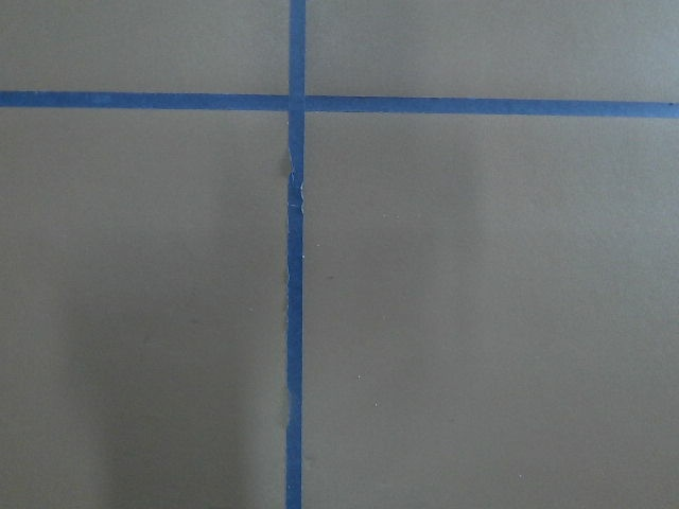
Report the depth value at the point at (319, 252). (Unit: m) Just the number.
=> 0.312
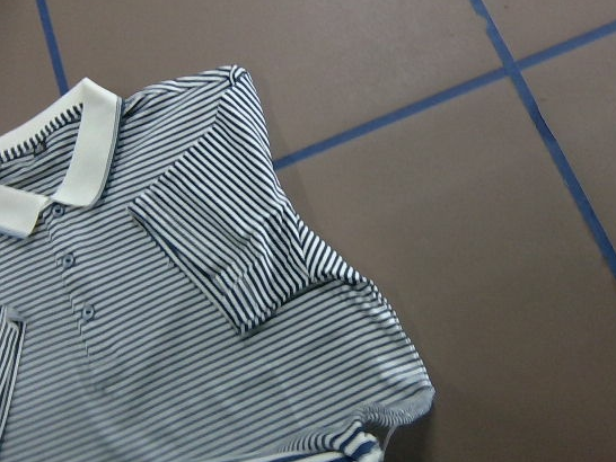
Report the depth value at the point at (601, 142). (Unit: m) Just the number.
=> 0.424
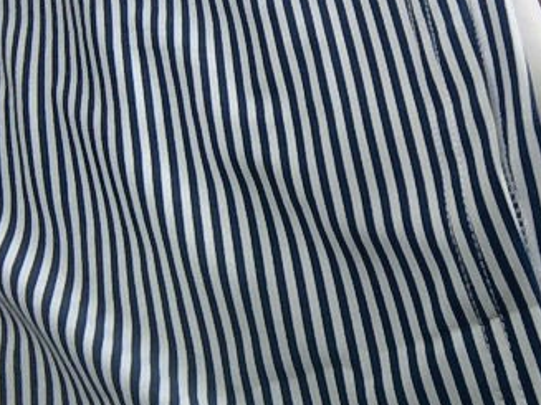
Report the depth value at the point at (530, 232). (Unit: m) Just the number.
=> 0.219
